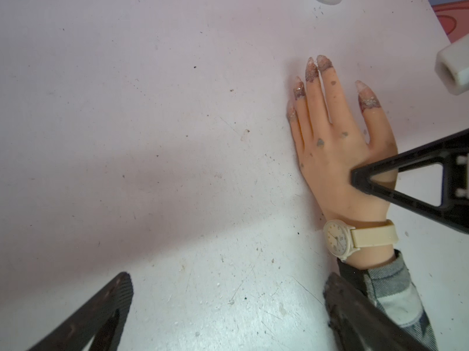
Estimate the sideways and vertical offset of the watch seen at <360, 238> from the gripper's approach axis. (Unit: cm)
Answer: right by 12.3 cm and down by 4.2 cm
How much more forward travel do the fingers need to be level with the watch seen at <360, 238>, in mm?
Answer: about 70 mm
